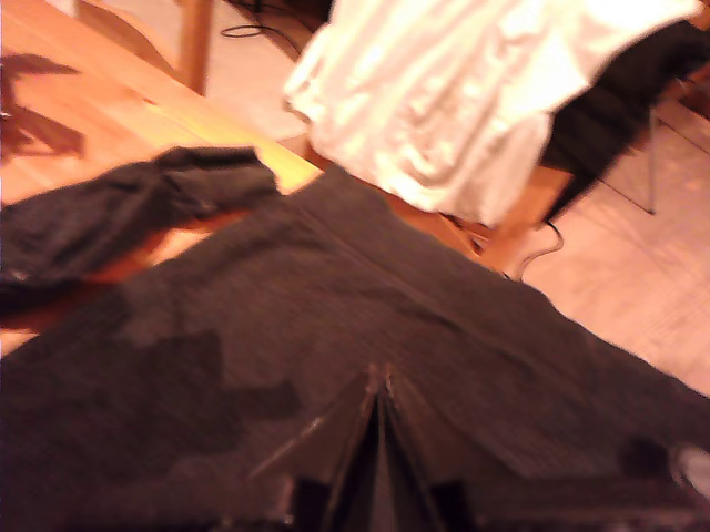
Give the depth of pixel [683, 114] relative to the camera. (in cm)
227.2
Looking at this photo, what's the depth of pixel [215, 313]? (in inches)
13.4
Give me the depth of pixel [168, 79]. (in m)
0.511
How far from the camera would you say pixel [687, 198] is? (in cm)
184.3
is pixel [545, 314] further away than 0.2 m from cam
Yes.
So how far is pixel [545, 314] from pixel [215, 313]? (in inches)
9.6
